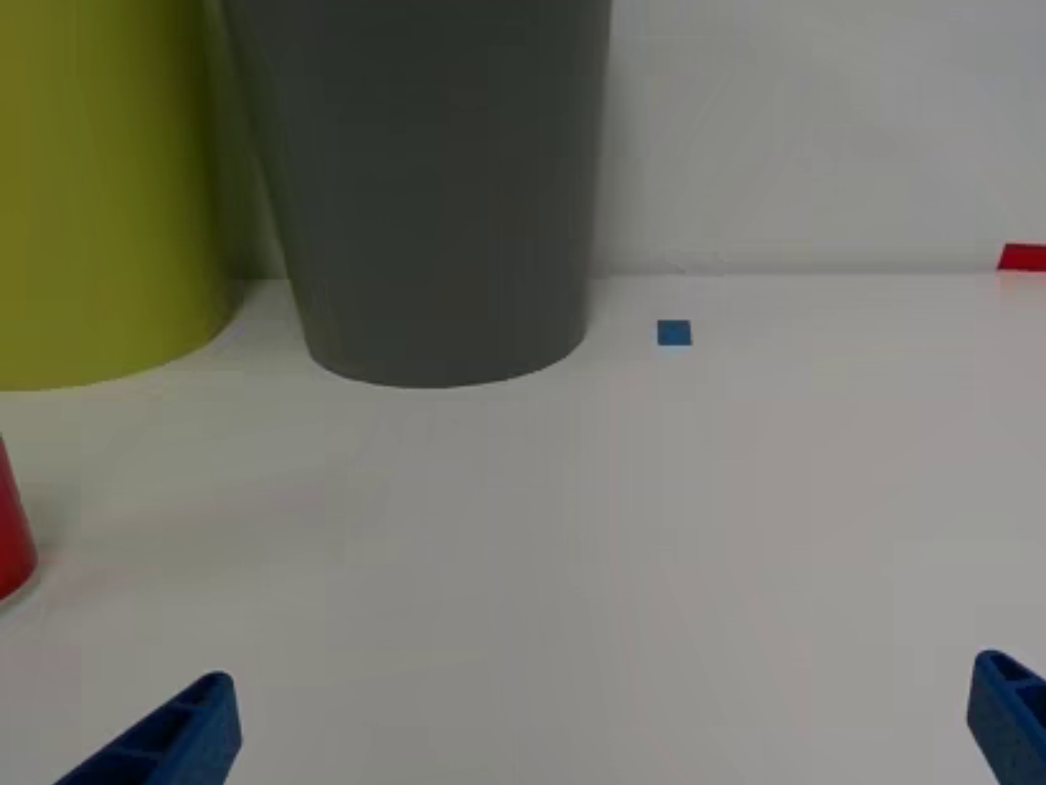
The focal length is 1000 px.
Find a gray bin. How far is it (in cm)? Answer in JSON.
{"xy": [425, 115], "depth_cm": 43.3}
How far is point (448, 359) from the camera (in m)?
0.498
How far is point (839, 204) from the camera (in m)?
0.653
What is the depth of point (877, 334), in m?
0.574
